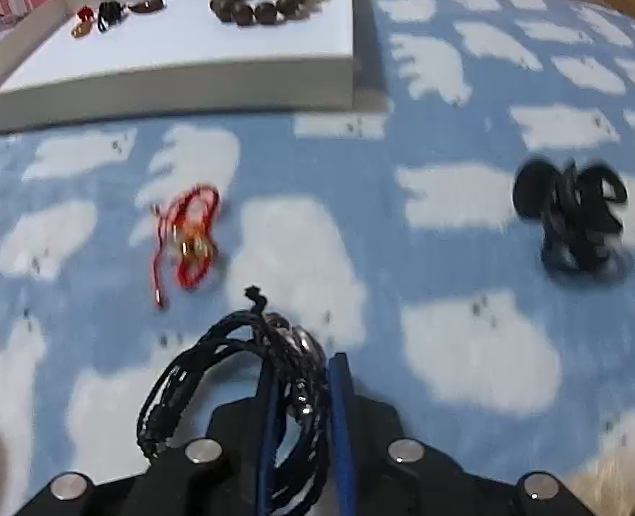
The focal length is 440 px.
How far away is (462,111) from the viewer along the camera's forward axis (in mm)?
242

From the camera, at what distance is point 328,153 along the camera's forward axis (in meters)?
0.220

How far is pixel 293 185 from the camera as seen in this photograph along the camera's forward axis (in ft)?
0.679

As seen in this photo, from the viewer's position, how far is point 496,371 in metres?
0.146

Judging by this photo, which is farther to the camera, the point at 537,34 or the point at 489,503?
the point at 537,34

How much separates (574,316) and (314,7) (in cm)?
32.2

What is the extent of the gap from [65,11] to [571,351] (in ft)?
1.816

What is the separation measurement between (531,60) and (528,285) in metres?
0.207

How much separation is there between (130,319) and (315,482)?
0.327 ft

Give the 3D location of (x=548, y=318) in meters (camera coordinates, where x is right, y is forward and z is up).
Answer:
(0.092, 0.158, -0.024)

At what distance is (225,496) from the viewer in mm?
68

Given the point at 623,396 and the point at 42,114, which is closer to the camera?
the point at 623,396

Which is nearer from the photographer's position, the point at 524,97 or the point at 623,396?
the point at 623,396

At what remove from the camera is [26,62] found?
1.088 ft

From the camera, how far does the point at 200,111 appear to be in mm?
250

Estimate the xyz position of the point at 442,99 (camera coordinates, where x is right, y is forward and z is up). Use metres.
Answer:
(0.076, 0.249, 0.095)

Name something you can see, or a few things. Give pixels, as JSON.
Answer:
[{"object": "black braided cord bracelet", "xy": [221, 377]}]

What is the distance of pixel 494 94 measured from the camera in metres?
0.252
